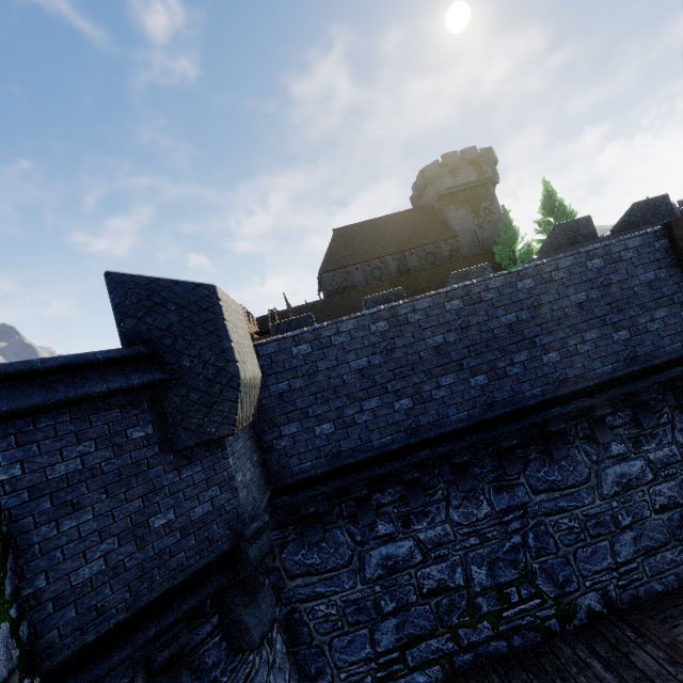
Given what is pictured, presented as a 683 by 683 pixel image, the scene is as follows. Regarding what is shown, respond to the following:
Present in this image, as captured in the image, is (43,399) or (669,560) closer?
(43,399)

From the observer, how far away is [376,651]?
249 inches

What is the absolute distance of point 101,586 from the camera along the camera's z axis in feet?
10.5

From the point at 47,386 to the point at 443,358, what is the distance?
5675mm

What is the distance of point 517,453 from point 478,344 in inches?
94.1

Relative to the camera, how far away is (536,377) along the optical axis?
6496mm

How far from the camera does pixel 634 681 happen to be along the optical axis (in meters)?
5.43

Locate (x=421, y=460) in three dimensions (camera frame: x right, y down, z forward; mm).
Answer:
(1464, 2191, 6289)

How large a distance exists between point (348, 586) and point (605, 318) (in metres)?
7.14

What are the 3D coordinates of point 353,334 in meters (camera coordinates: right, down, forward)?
(0.23, -0.13, 6.36)

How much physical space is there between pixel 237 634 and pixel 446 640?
4.42m

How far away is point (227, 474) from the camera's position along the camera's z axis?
14.2 ft

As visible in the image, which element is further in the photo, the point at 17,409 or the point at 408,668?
the point at 408,668

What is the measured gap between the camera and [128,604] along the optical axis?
3.29 metres

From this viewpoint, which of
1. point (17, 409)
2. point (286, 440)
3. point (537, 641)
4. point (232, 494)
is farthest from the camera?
point (537, 641)

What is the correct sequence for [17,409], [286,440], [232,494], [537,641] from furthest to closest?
1. [537,641]
2. [286,440]
3. [232,494]
4. [17,409]

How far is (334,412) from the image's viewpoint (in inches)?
244

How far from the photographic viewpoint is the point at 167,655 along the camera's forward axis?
11.5ft

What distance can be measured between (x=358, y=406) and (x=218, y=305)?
3225mm

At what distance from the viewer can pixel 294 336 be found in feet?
20.6

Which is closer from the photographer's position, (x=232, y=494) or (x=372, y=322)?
(x=232, y=494)

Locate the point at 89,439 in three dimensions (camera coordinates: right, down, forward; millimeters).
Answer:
(-2520, 975, 3410)

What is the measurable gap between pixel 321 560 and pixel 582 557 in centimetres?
512
